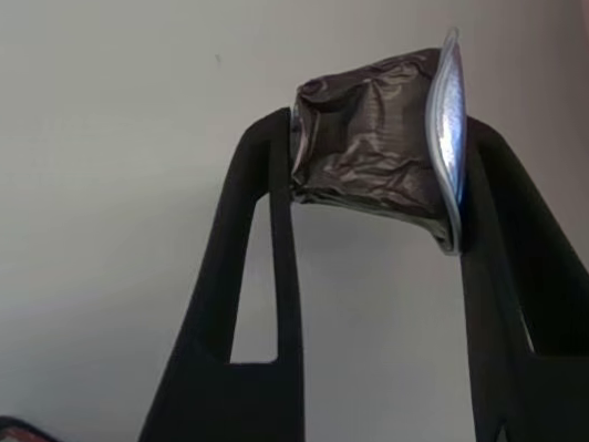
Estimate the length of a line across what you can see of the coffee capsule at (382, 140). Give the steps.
True size ≈ 2.6 cm
Edges: (291, 139), (464, 142)
Size in pixels = √((464 − 291)² + (142 − 139)²) = 173 px
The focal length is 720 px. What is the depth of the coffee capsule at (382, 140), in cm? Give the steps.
Distance = focal length × true size ÷ size in pixels = 720 × 2.6 ÷ 173 = 10.8 cm
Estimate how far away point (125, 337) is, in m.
0.167
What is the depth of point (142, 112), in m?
0.178
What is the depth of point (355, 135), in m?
0.107
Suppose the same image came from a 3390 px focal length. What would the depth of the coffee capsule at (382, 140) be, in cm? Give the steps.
Distance = focal length × true size ÷ size in pixels = 3390 × 2.6 ÷ 173 = 50.9 cm
